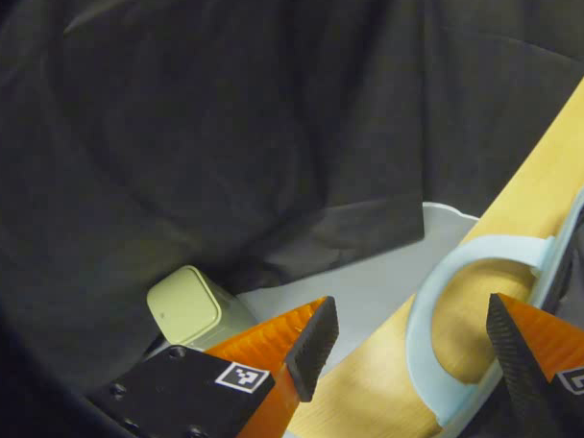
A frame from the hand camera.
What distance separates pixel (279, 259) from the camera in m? 0.830
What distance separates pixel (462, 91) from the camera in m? 0.543
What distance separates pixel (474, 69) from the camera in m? 0.477
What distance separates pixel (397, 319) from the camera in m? 0.187
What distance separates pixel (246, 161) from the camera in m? 0.542
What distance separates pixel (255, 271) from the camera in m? 0.828
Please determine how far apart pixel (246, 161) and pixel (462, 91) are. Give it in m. 0.492
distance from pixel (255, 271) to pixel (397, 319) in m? 0.667
